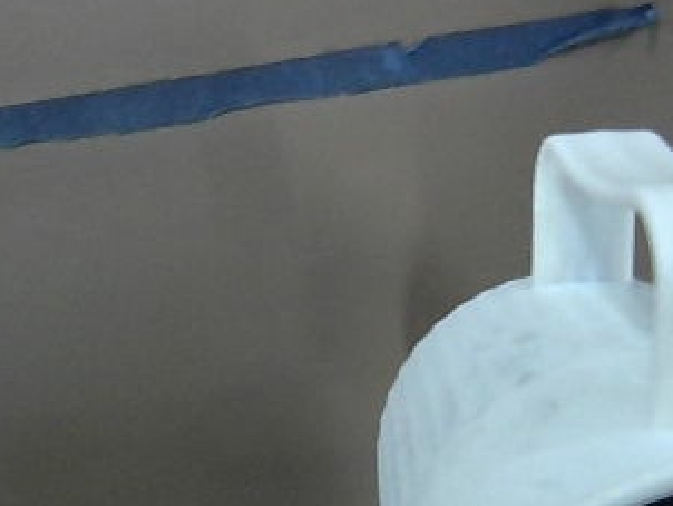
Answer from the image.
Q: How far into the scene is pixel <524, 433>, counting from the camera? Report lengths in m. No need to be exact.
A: It's 0.15 m away.
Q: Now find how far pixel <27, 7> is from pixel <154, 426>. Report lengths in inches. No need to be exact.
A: Roughly 4 in in a straight line.
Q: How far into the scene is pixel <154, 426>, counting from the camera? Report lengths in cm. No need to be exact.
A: Around 25 cm.
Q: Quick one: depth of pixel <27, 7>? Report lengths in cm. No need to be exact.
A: 23 cm.
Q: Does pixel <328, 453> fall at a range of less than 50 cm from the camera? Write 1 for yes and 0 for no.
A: 1
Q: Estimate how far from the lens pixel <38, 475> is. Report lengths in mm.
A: Roughly 245 mm from the viewpoint.
